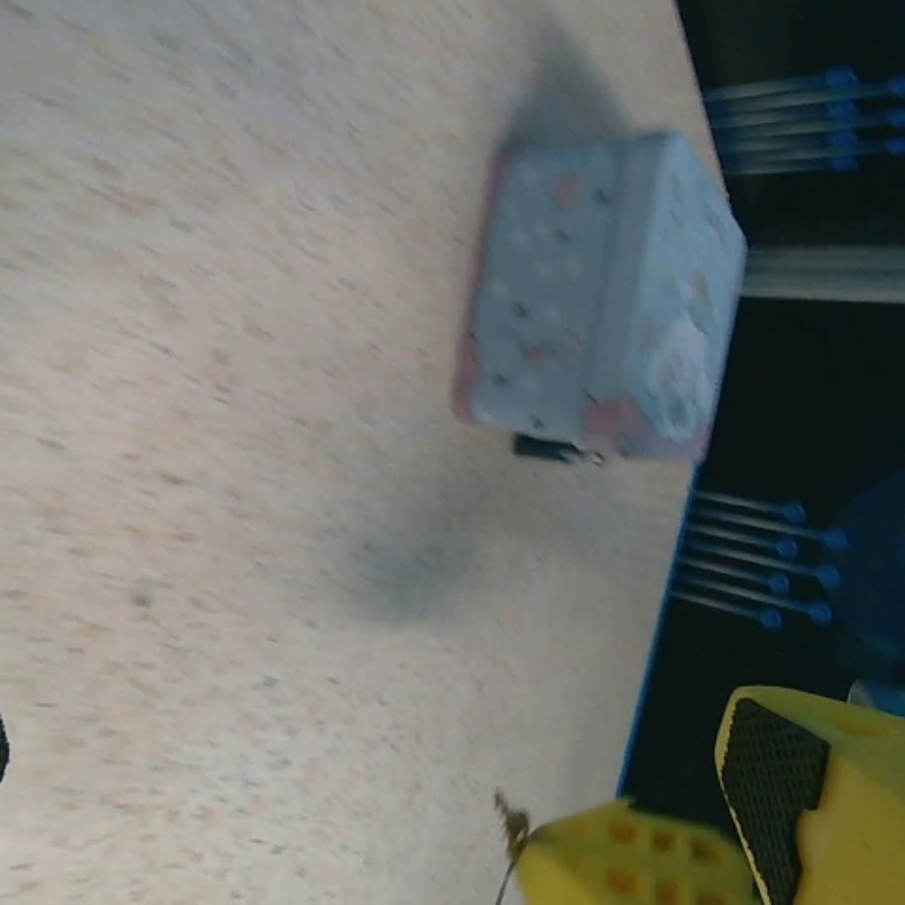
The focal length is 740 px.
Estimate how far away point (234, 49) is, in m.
0.202
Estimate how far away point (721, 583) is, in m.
0.766
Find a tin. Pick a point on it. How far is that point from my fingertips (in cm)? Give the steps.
Where the fingertips would meet: at (354, 721), depth: about 9.3 cm
Tin: at (600, 304), depth: about 28.8 cm
Forward = object depth - fingertip depth = 28.8 - 9.3 = 19.5 cm
Right of the fingertips: about 9.9 cm
Down from the fingertips: about -9.2 cm
Distance = sqrt(forward^2 + right^2 + down^2) = sqrt(19.5^2 + 9.9^2 + (-9.2)^2) = 23.7 cm
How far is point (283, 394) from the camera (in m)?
0.242
